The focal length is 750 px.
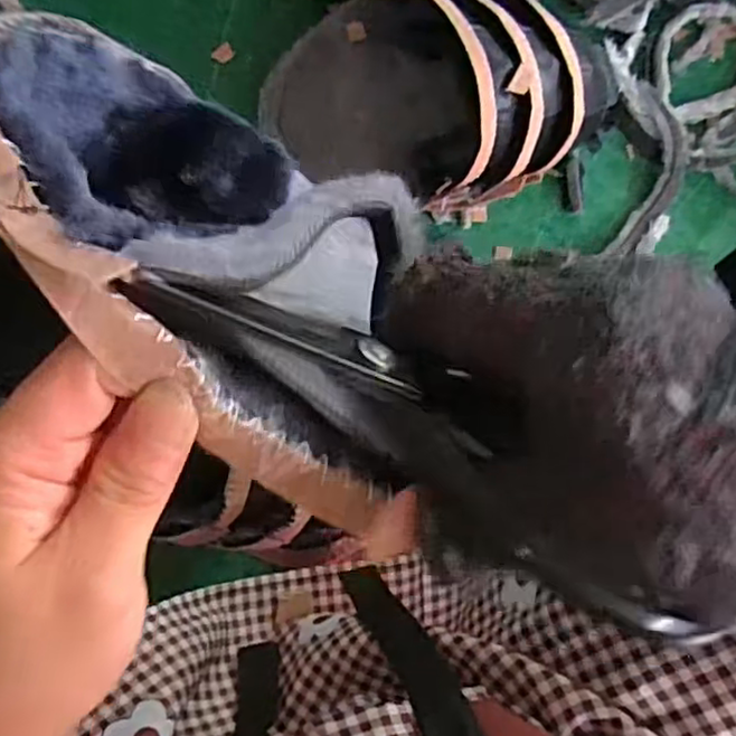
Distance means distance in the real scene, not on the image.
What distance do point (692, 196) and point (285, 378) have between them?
0.697 metres

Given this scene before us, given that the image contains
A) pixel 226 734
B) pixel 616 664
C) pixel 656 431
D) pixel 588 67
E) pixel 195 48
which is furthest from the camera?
pixel 195 48

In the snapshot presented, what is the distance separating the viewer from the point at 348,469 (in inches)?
7.86

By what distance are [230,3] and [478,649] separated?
0.676 meters

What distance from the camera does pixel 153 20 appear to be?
2.488 ft

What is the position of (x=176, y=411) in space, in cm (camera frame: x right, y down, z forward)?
(-4.5, 1.0, 17.7)

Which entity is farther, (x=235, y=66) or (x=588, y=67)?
(x=235, y=66)

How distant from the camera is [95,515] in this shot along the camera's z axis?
0.171m

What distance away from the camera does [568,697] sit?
1.104 ft

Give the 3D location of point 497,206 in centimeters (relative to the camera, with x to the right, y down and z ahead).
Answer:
(13.0, -16.2, 75.3)

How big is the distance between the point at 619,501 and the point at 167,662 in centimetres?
30.7

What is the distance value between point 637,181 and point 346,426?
2.150 feet

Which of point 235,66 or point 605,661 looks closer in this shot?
point 605,661

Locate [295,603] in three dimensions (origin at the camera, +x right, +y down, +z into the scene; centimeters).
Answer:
(-4.7, 15.2, 49.1)

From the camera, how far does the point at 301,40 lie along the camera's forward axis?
742 mm

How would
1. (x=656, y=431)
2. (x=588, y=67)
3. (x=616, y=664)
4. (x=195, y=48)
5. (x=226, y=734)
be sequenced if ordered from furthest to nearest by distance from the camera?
(x=195, y=48) → (x=588, y=67) → (x=226, y=734) → (x=616, y=664) → (x=656, y=431)

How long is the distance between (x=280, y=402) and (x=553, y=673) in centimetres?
22.9

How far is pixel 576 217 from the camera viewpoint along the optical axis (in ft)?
2.459

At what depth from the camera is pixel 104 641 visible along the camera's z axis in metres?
0.171

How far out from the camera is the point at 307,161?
729 mm

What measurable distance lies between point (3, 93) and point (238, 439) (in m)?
0.104

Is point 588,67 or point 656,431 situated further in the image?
point 588,67

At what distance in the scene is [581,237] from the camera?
748mm
